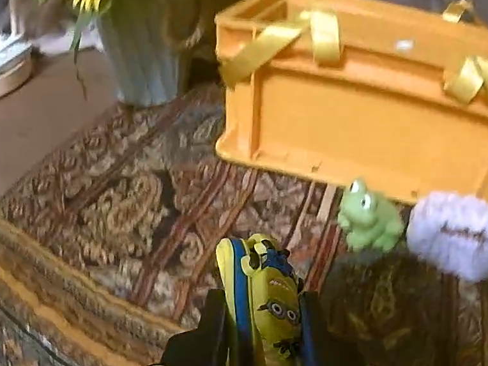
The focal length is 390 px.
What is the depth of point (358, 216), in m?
0.288
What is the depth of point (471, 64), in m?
0.237
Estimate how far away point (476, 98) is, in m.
0.258
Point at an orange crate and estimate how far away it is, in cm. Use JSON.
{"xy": [379, 115], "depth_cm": 30.5}
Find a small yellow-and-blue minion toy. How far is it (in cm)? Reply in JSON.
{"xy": [261, 283], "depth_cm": 10.8}
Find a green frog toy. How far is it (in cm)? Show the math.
Location: (371, 222)
Endpoints: (349, 248), (385, 197)
Size in pixels = sqrt((385 - 349)**2 + (248 - 197)**2) = 62 px
Real size ~ 4.9 cm
Depth = focal length * real size / size in pixels = 390 * 4.9 / 62 = 30.8 cm
